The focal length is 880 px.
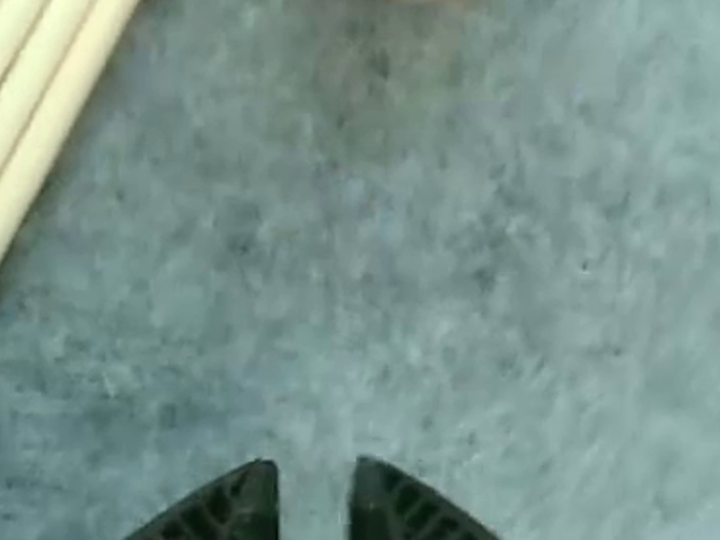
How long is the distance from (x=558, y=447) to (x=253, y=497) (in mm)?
77

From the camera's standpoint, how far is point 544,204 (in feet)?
0.561

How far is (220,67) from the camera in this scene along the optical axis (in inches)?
6.08

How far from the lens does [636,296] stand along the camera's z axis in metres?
0.176

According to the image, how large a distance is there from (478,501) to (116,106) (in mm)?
97

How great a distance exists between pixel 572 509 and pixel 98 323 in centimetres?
9.6

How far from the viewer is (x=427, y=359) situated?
0.163 m

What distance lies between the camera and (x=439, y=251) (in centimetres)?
16.5

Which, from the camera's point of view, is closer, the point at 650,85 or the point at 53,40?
the point at 53,40

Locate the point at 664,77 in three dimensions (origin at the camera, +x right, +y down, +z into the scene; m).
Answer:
(0.061, -0.038, 0.179)

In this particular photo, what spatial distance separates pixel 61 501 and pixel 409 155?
0.281ft

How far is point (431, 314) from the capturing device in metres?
0.164

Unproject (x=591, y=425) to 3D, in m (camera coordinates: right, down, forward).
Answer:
(0.045, 0.030, 0.172)

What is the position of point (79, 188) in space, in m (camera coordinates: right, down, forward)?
(-0.047, -0.013, 0.147)

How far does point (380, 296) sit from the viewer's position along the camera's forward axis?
161 mm

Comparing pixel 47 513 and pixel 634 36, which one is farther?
pixel 634 36

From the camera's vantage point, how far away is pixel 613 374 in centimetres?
17.4

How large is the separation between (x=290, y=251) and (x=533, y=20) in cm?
6.5

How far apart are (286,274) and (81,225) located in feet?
0.117

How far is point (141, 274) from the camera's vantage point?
14.9 cm
